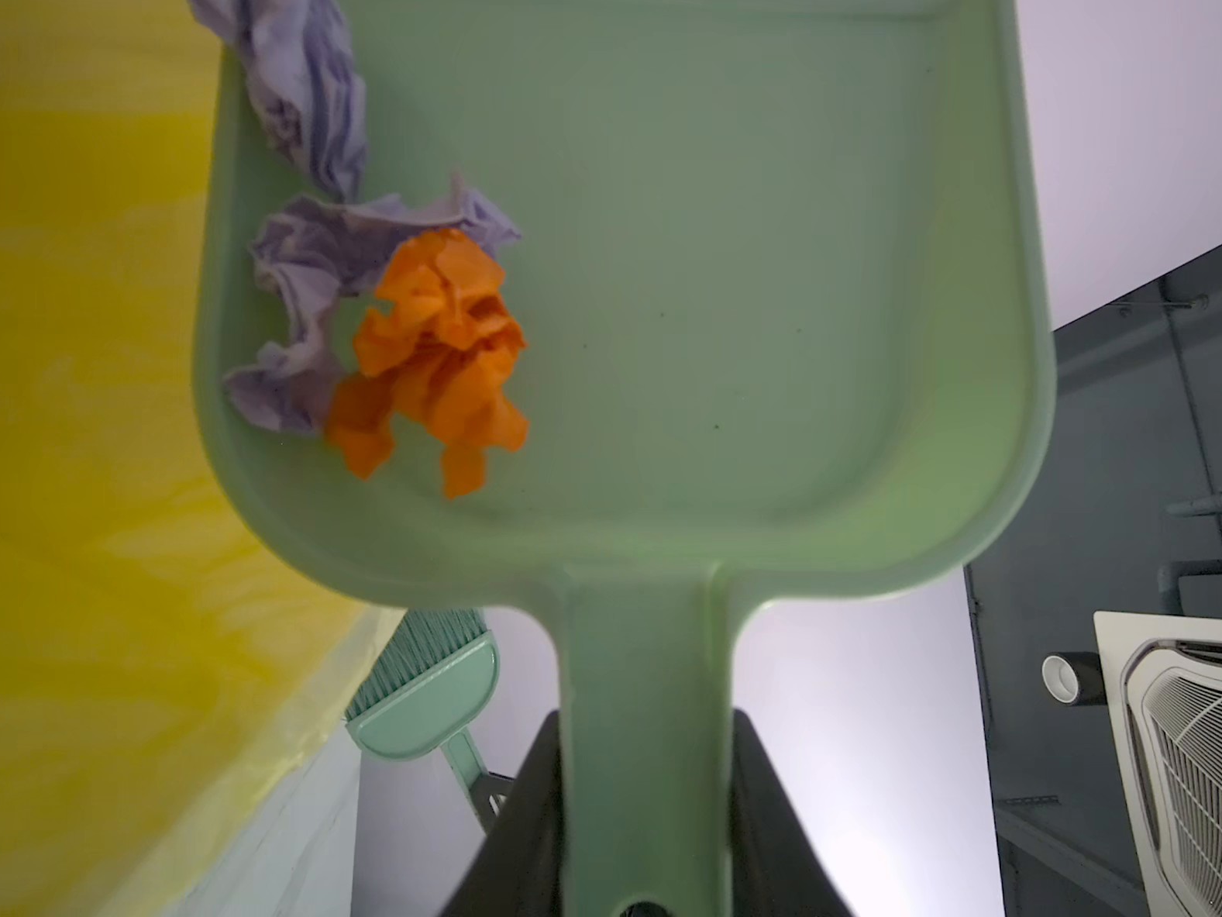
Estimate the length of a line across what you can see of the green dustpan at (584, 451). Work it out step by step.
True size ~ 13.1 cm
Endpoints: (208, 451), (1041, 451)
Size in the image = 1041 - 208 = 833 px
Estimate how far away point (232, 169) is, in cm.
8.7
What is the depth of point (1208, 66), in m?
0.434
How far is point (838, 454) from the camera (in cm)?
11.2
